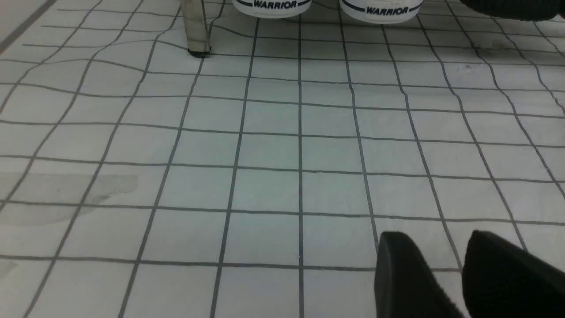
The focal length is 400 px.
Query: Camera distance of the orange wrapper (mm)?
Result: Not in the image
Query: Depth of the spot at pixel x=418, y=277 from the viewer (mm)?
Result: 92 millimetres
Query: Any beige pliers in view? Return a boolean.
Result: False
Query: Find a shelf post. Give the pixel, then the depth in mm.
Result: x=197, y=32, 379 millimetres
